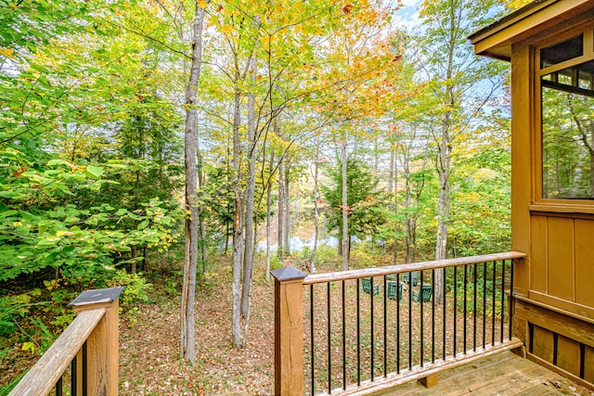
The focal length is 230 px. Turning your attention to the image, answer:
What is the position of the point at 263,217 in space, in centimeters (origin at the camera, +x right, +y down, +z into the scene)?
(-142, 82, 987)

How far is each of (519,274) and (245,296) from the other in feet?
16.6

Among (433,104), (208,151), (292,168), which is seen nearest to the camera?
(433,104)

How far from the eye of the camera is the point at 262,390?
394cm

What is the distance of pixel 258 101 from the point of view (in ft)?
17.3

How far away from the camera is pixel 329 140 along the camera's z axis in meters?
8.49

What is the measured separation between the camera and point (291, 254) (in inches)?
522

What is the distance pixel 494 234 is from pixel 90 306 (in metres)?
8.97

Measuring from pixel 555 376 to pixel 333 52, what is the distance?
294 inches

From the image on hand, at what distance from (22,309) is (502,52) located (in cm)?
613

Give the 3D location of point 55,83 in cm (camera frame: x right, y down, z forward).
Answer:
(-310, -147, 301)

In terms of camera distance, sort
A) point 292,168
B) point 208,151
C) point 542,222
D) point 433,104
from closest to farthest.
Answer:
point 542,222, point 433,104, point 208,151, point 292,168

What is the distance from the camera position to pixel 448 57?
6262mm

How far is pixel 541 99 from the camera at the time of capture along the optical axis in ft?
7.19

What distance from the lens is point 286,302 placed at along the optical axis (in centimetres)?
147

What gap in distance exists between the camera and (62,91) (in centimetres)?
247

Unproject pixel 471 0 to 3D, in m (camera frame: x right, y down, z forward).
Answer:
(4.24, -4.79, 5.69)

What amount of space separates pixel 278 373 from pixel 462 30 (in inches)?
320

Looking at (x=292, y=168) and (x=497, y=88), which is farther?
(x=292, y=168)

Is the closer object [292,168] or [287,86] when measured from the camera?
[287,86]

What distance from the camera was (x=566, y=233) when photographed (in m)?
2.03

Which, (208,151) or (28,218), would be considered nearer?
(28,218)

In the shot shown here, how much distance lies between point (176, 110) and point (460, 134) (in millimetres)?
7555
